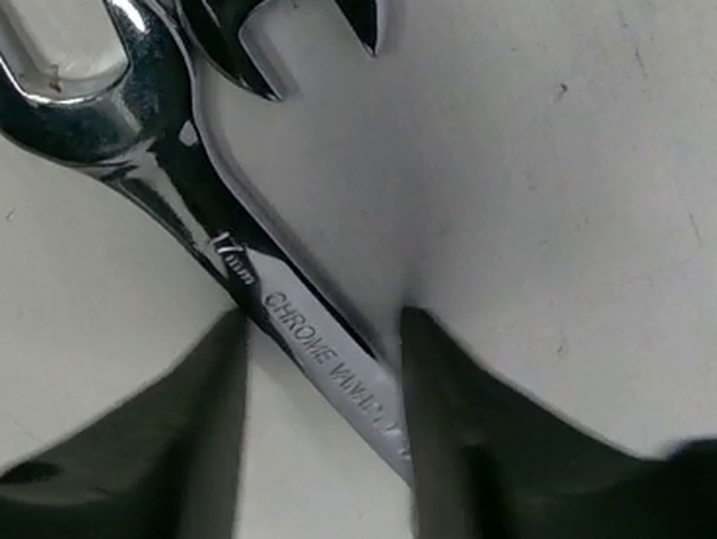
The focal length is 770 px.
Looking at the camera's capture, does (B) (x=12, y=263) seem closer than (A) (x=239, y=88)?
No

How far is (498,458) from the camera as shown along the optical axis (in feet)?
0.252

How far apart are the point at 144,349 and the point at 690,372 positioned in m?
0.111

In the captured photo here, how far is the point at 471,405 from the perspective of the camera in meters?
0.095

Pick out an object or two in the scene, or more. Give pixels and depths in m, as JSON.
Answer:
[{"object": "silver open-end wrench", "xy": [121, 100], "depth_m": 0.112}]

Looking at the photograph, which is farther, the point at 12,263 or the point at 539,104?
the point at 12,263

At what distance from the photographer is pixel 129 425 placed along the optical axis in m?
0.089

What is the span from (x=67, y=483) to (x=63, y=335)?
8.9cm

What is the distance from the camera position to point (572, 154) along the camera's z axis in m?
0.123

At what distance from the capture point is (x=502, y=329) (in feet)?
0.495

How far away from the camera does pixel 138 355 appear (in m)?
0.154

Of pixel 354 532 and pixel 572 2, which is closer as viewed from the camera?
pixel 572 2

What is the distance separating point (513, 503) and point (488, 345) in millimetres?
99

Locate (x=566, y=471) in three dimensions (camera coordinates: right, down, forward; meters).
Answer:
(0.019, 0.018, 0.072)

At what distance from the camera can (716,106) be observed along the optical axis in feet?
0.387

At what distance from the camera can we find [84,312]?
14.6 centimetres

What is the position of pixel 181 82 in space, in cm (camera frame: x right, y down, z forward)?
(-2.6, -2.7, 10.9)
